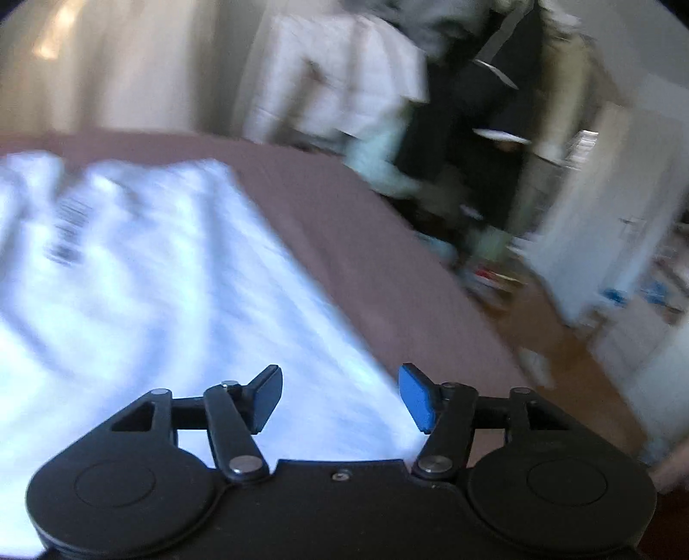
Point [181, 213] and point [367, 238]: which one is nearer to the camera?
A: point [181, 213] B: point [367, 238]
A
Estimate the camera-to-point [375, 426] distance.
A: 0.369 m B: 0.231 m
B
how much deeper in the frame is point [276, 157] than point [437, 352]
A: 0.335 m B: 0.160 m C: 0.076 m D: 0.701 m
A
